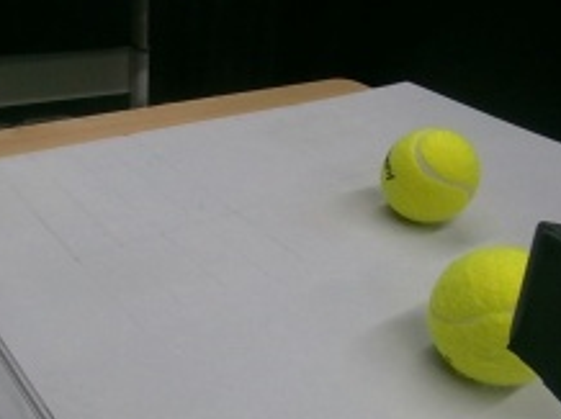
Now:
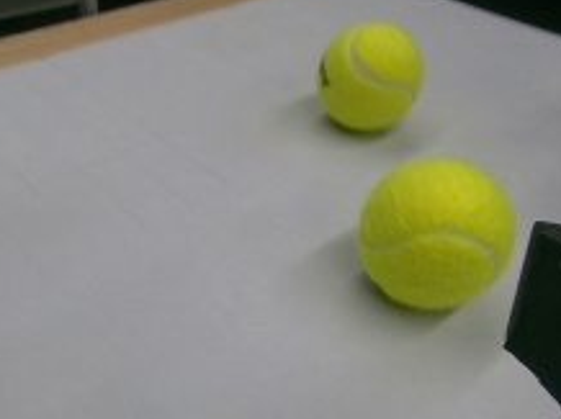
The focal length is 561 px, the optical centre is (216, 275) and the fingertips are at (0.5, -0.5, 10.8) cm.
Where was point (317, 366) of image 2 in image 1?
out of view
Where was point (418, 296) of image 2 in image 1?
[487, 370]
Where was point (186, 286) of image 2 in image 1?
[264, 344]
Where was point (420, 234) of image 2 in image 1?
[494, 311]
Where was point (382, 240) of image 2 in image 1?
[455, 314]
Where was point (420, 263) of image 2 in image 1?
[493, 338]
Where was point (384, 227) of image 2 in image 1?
[459, 303]
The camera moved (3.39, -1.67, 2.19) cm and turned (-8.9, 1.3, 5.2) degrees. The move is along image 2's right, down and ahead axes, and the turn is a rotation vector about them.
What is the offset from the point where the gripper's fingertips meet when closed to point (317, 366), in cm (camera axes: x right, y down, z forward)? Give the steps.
In image 1: out of view, so can't triangulate
Depth by eye ≈ 23.7 cm
Right of the camera = (x − centre x) × depth / focal length = (317 − 216) × 23.7 / 561 = 4.3 cm
Down from the camera = (y − centre y) × depth / focal length = (366 − 275) × 23.7 / 561 = 3.8 cm
Offset = (right, down, depth) − fingertips = (4.3, 3.8, 23.7) − (0.5, -0.5, 10.8) = (3.8, 4.3, 12.9) cm
Between the fingers? no
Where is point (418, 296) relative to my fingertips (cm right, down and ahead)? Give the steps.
In image 1: (487, 370)
Lens distortion: small
Corrected for the turn = (487, 370) rotated by (8.9, -1.3, -5.2) degrees = (472, 258)
Parallax in x = 472 − 418 = 54 px
Pixels from centre = 472 − 216 = 256 px
Depth = (focal length × move right − pixels from centre × move ahead) / parallax = (561 × 3.39 − 256 × 2.19) / 54 = (1901.79 − 560.64) / 54 = 1341.15 / 54 = 24.8 cm
Right of the camera = (x − centre x) × depth / focal length = (418 − 216) × 24.8 / 561 = 8.9 cm
Down from the camera = (y − centre y) × depth / focal length = (296 − 275) × 24.8 / 561 = 0.9 cm
Offset = (right, down, depth) − fingertips = (8.9, 0.9, 24.8) − (0.5, -0.5, 10.8) = (8.4, 1.4, 14.0) cm
Between the fingers? no
